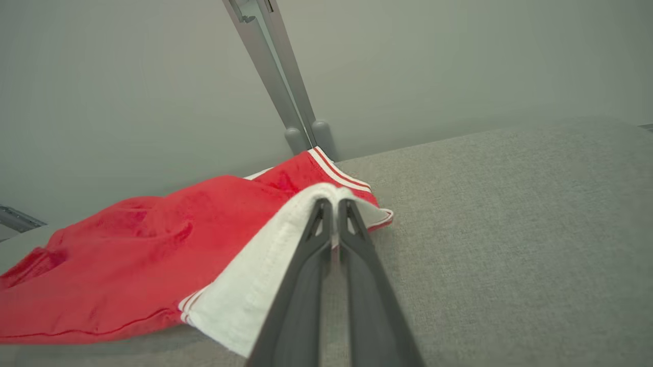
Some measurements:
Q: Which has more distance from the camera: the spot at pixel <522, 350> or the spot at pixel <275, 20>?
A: spot at pixel <275, 20>
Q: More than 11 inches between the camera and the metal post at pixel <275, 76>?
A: yes
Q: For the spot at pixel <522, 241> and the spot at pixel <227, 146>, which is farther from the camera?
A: spot at pixel <227, 146>
